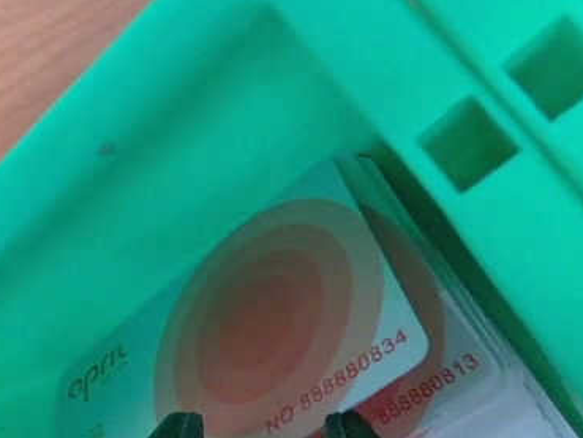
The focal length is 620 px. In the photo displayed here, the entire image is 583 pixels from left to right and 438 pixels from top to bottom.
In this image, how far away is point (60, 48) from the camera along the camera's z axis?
16.8cm

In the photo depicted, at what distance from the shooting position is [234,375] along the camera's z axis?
116 mm

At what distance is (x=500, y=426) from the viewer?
98mm

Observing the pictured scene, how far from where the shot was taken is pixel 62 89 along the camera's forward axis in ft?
0.550

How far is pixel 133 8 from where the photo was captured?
16.0cm

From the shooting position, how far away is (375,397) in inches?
4.02

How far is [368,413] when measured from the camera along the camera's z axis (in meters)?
0.102

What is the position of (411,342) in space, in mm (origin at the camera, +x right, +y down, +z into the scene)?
(19, 19, 99)

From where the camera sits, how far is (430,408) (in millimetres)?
99

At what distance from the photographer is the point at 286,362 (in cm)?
11.0
